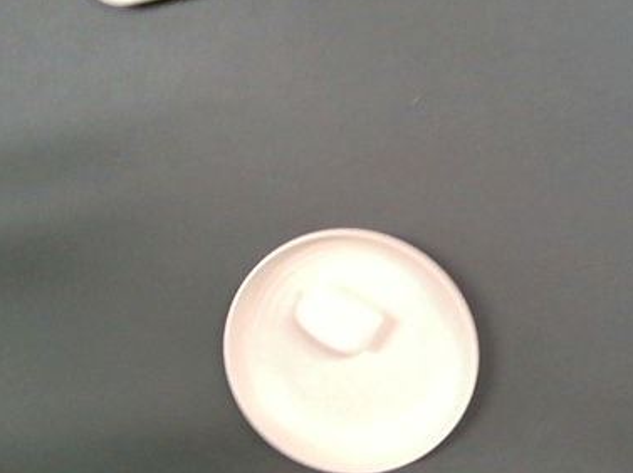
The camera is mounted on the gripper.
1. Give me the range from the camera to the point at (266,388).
53cm
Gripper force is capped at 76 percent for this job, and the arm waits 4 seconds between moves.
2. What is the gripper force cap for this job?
The gripper force is capped at 76 percent.
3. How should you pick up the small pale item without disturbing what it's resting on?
Grip its sides gently from above.
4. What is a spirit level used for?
A spirit level is used to check whether a surface is perfectly horizontal or vertical.
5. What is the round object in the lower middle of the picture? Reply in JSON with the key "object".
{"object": "plate"}
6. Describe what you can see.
A small white blocky item sits on a round, pale plate on a dark grey surface, with the edge of another pale object at the top left.
